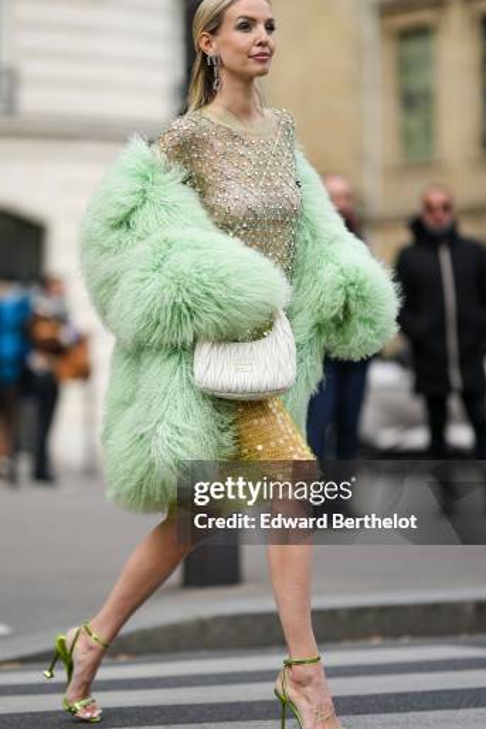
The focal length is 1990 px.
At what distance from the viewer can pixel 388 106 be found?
35.9 metres

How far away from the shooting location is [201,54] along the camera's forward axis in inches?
200

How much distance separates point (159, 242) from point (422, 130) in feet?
101

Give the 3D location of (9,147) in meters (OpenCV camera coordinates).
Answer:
(-2.58, -2.39, 21.95)

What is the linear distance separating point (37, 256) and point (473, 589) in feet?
48.2

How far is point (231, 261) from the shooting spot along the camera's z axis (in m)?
4.82

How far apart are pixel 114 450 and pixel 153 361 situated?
0.28 meters

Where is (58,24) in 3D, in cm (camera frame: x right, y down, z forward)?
(-205, -378, 2211)

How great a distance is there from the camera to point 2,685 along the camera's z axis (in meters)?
6.18

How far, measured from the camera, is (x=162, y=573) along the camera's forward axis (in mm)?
5017

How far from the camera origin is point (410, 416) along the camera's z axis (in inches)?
578

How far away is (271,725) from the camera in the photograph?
17.0 ft

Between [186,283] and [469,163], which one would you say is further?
[469,163]

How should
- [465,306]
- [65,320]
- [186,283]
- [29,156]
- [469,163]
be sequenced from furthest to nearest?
[469,163]
[29,156]
[65,320]
[465,306]
[186,283]

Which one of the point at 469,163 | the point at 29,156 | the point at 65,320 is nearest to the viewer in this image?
the point at 65,320

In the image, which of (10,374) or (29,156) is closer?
(10,374)

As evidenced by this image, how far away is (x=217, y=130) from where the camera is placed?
4.98 m

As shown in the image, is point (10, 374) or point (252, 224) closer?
point (252, 224)

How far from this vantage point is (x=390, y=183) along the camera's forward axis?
3543 centimetres

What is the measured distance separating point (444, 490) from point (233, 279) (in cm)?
78

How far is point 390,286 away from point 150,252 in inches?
27.2

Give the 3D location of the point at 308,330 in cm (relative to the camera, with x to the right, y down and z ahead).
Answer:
(17, -9, 513)

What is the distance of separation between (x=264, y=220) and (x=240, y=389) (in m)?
0.47
